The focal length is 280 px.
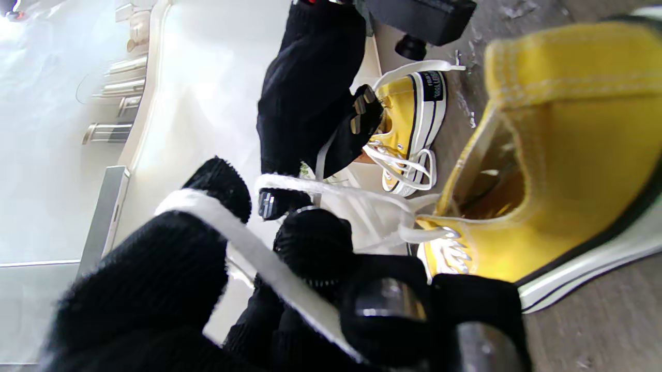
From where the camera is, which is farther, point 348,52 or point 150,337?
point 348,52

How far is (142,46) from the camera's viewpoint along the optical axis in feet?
2.05

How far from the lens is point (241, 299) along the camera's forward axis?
44.4 cm

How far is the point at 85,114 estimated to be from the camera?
56.9 cm

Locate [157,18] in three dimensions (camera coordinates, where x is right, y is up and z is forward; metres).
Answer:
(-0.381, 0.425, 0.653)

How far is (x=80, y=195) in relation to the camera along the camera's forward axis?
1.684 ft

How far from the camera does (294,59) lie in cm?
15.9

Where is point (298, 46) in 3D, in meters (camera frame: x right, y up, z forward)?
(-0.013, 0.087, 0.158)

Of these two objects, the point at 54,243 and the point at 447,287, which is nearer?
the point at 447,287

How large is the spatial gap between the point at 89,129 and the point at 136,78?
0.471ft

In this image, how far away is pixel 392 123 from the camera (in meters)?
0.33

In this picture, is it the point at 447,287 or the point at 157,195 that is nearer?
the point at 447,287

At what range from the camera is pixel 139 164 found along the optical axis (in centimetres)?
53.1

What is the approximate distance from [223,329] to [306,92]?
1.315 ft

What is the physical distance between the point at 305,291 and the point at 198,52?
702mm

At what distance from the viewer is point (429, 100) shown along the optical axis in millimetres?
279

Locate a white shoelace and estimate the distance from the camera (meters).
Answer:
(259,259), 0.069 meters

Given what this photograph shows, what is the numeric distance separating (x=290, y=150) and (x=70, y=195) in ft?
1.83
